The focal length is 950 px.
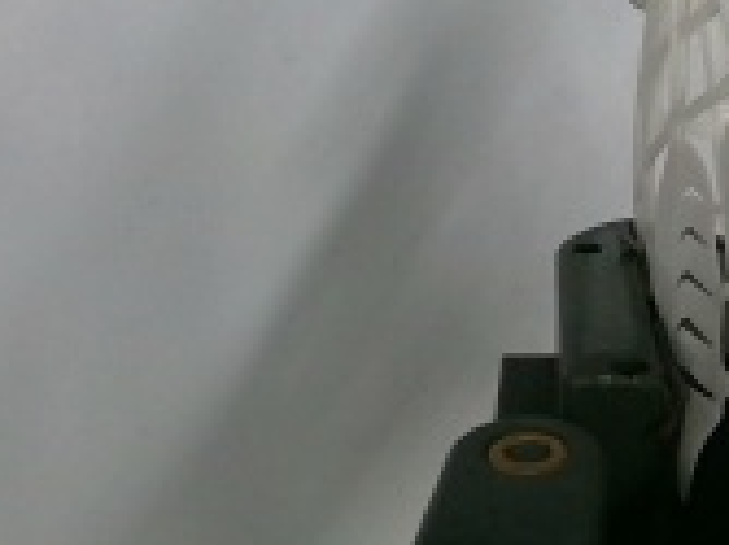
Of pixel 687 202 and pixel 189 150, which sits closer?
pixel 687 202

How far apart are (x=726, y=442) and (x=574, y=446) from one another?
0.013 meters

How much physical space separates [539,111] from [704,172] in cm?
10.4

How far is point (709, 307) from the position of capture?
0.078 m

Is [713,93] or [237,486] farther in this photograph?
[237,486]

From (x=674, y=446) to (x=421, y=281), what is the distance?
0.105 metres

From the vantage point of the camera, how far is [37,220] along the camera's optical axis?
18.8 centimetres

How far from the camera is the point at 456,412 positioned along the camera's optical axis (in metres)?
0.179

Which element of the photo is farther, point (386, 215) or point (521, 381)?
point (386, 215)

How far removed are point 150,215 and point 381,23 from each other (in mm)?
56

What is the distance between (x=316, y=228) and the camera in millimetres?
183

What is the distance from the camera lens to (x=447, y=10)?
182mm

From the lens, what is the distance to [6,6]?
19.0 centimetres

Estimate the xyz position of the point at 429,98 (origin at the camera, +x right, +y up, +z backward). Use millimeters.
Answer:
(13, 33, -182)

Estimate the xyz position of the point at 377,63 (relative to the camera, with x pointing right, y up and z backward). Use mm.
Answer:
(3, 40, -183)

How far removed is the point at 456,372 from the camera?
180 mm

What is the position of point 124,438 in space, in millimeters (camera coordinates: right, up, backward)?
(-42, -30, -185)

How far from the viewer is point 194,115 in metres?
0.186

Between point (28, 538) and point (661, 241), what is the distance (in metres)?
0.142

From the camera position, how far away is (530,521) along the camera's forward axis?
66mm

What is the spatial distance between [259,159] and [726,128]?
11.8 centimetres
